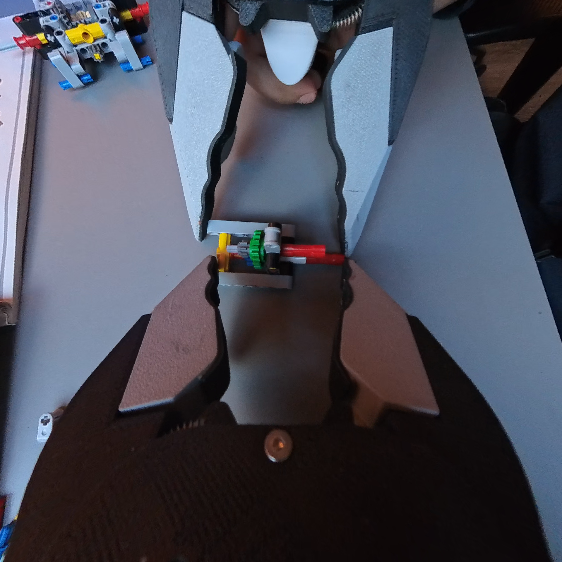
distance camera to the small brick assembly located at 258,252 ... 12.7 cm
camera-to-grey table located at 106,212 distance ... 16.5 cm
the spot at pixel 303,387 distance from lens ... 13.7 cm
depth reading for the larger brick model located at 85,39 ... 17.6 cm
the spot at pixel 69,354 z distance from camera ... 14.3 cm
